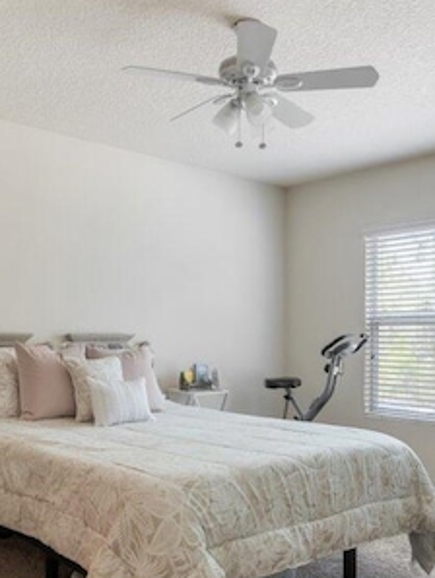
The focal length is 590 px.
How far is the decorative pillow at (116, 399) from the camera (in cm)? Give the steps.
Opposite edges: (90, 403), (149, 403)
Real size ~ 32.9 cm
Apparent size = 149 - 90 = 59 px
Distance = focal length * real size / apparent size = 590 * 32.9 / 59 = 329.0 cm
